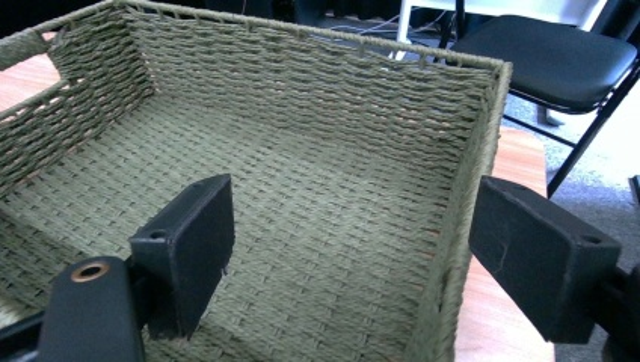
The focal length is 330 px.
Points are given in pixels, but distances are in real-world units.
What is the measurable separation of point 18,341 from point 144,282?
0.064ft

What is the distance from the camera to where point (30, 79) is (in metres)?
0.47

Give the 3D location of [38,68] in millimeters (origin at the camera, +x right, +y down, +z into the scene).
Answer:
(-421, -168, 489)

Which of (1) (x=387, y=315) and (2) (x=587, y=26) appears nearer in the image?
(1) (x=387, y=315)

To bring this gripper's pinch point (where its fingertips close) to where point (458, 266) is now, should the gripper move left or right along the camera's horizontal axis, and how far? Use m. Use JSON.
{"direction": "right", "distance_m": 0.037}

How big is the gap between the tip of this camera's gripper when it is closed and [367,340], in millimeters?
142

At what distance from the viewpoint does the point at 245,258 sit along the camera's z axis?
10.03 inches

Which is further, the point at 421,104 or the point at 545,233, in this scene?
the point at 421,104

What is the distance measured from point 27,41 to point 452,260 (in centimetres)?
37.5

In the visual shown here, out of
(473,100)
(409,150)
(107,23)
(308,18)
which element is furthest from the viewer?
(308,18)

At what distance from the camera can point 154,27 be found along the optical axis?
341mm

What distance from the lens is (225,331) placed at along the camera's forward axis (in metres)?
0.22

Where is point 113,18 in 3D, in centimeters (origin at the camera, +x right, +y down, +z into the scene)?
(-21.4, -16.9, 33.9)

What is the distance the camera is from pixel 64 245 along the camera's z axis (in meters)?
0.27

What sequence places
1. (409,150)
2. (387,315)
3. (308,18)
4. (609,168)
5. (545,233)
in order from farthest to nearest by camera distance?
(308,18) → (609,168) → (409,150) → (387,315) → (545,233)

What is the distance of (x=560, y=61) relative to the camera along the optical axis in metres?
0.80

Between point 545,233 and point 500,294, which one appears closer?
point 545,233

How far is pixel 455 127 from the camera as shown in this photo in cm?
26.9

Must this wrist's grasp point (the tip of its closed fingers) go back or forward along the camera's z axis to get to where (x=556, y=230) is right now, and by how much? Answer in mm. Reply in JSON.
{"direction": "back", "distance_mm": 44}

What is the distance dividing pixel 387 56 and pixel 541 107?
1463 millimetres

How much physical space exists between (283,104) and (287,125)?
2.6 centimetres

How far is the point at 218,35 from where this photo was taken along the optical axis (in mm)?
312

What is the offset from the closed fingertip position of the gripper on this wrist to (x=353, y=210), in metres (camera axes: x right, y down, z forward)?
(0.021, 0.019, 0.171)

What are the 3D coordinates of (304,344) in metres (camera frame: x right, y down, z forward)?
(-0.010, 0.107, 0.212)

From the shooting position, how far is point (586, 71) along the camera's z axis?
76.3 cm

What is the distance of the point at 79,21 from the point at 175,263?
0.36m
